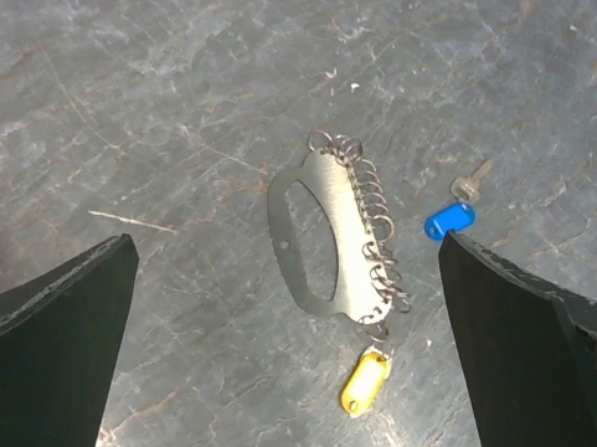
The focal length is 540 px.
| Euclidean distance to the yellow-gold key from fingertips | 29.1 cm |
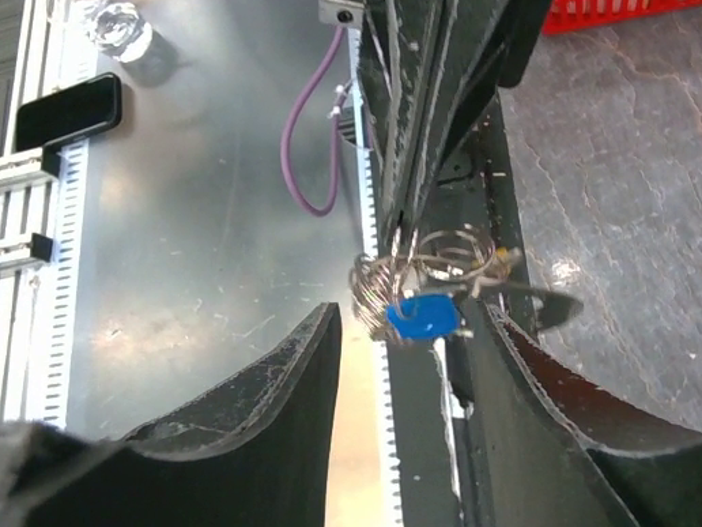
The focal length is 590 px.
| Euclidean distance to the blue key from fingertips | 3.5 cm |
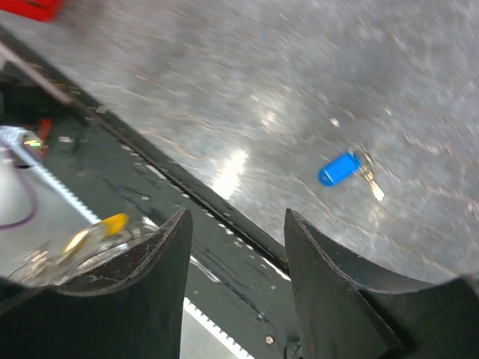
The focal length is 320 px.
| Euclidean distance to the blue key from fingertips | 23.3 cm |
